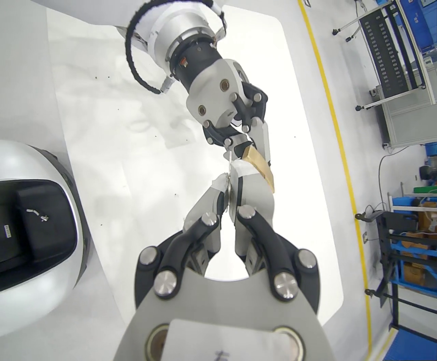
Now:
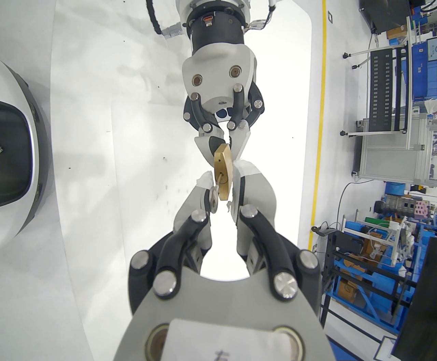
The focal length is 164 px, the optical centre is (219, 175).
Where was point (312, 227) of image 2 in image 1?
[356, 215]
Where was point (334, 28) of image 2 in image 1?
[314, 11]
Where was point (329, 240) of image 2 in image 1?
[378, 224]
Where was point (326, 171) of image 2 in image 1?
[352, 151]
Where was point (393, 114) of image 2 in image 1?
[405, 72]
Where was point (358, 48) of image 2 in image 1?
[346, 20]
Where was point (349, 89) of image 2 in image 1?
[351, 62]
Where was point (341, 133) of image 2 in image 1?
[357, 108]
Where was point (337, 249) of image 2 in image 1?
[391, 231]
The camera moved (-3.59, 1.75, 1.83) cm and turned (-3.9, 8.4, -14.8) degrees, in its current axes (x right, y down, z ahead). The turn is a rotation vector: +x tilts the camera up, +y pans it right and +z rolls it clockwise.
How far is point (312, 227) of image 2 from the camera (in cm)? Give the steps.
In image 1: (356, 215)
Lens distortion: too large to triangulate
Depth by eye ≈ 203.0 cm
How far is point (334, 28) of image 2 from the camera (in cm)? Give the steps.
In image 1: (314, 11)
Lens distortion: too large to triangulate
Depth by eye ≈ 208.8 cm
